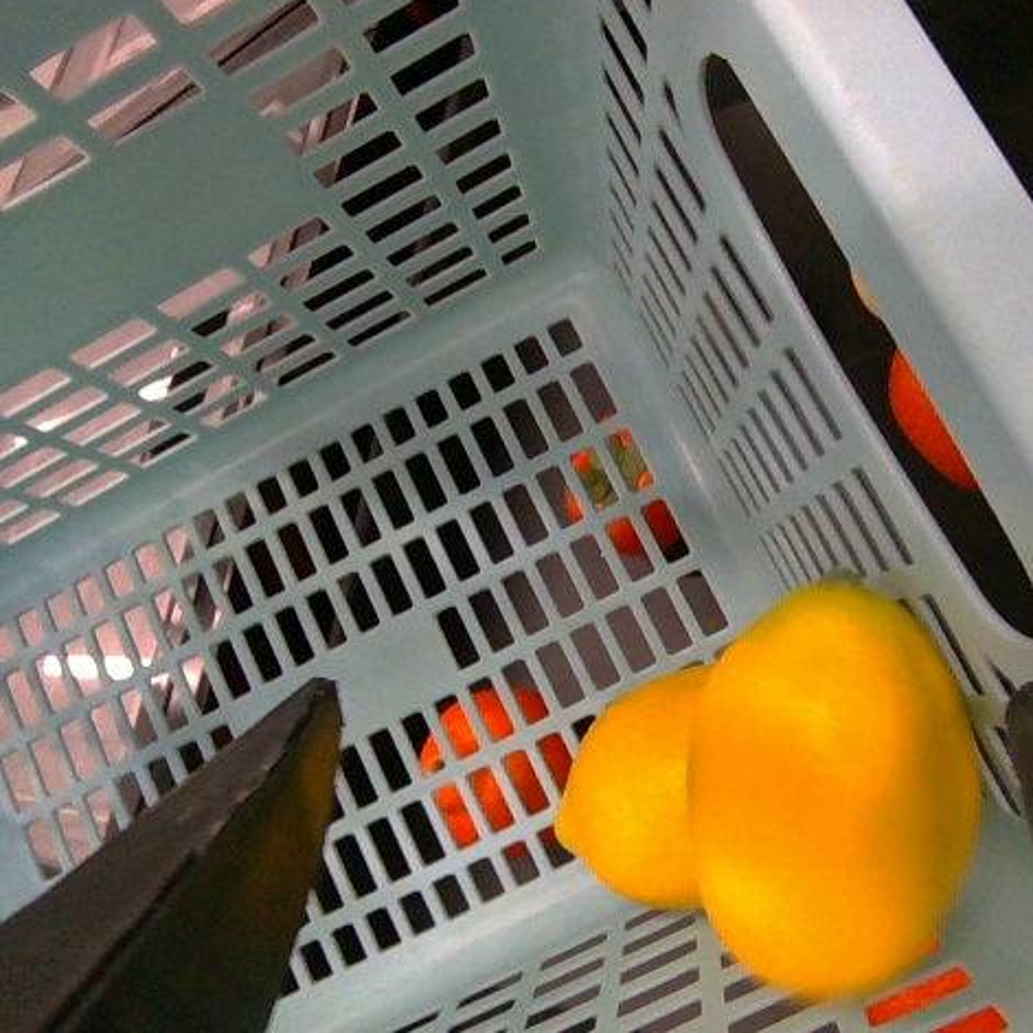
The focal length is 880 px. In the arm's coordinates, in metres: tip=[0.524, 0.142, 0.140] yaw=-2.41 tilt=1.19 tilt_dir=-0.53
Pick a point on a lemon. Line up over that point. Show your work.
Lemon: pixel (834, 779)
Going straight down, the gripper lands at: (932, 855)
Offset right in the picture ~ -0.013 m
Offset up in the picture ~ 0.013 m
Picture right, in the arm's axes = (cos(yaw), sin(yaw)) = (cos(-2.41), sin(-2.41)) = (-0.744, -0.668)
Picture up, in the arm's axes = (-sin(yaw), cos(yaw)) = (0.668, -0.744)
Move = offset right * picture right + offset up * picture up = -0.013 * (-0.744, -0.668) + 0.013 * (0.668, -0.744) = (0.018, -0.001) m
Goal = tip + move = (0.524, 0.142) + (0.018, -0.001) = (0.542, 0.141) m
Length of the move = sqrt(0.018**2 + (-0.001)**2) = 0.018 m
Lined up before moving (within 0.02 m)? 0.018 < 0.02, so yes
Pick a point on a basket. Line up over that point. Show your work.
Basket: pixel (948, 332)
Going straight down, the gripper lands at: (932, 855)
Offset right in the picture ~ 0.039 m
Offset up in the picture ~ 0.046 m
Picture right, in the arm's axes = (cos(yaw), sin(yaw)) = (cos(-2.41), sin(-2.41)) = (-0.744, -0.668)
Picture up, in the arm's axes = (-sin(yaw), cos(yaw)) = (0.668, -0.744)
Move = offset right * picture right + offset up * picture up = 0.039 * (-0.744, -0.668) + 0.046 * (0.668, -0.744) = (0.002, -0.060) m
Goal = tip + move = (0.524, 0.142) + (0.002, -0.060) = (0.526, 0.082) m
Length of the move = sqrt(0.002**2 + (-0.060)**2) = 0.060 m
Lined up before moving (within 0.02 m)? 0.060 >= 0.02, so no
